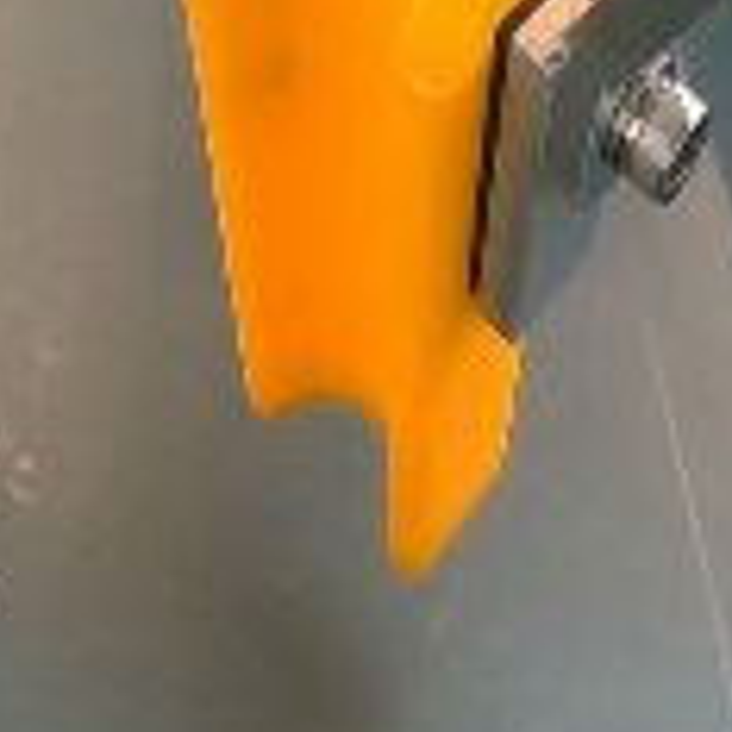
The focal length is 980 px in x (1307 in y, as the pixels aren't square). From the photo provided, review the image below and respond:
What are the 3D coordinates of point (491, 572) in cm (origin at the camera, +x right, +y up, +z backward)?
(3.5, -4.3, -27.3)

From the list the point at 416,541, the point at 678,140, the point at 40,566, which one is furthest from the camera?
the point at 40,566

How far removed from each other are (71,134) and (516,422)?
17.3 cm

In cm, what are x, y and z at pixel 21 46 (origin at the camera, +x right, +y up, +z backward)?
(-12.9, 9.0, -36.0)

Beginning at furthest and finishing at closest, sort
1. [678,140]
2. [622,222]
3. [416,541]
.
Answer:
1. [622,222]
2. [416,541]
3. [678,140]

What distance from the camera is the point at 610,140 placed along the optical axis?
11.8 centimetres

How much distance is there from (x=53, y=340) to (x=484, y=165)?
21.2 centimetres

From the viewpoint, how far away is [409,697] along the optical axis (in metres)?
0.257

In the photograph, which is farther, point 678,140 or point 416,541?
point 416,541

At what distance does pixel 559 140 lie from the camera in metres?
0.117

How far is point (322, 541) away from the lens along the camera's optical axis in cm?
27.6

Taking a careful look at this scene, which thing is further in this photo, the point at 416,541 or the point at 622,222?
the point at 622,222

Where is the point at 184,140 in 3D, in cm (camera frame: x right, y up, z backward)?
(-6.4, 6.0, -34.1)

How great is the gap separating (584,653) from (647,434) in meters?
0.057

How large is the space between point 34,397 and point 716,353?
21.0 cm

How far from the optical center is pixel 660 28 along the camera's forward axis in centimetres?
10.8

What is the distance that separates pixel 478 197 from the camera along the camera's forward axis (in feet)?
0.425

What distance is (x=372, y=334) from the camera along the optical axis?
186 millimetres

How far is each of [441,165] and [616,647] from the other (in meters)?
0.172

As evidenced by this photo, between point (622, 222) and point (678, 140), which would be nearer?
point (678, 140)

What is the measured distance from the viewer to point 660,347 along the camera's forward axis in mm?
305

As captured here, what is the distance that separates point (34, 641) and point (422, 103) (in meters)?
0.194

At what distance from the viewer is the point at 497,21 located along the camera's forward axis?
0.117 m
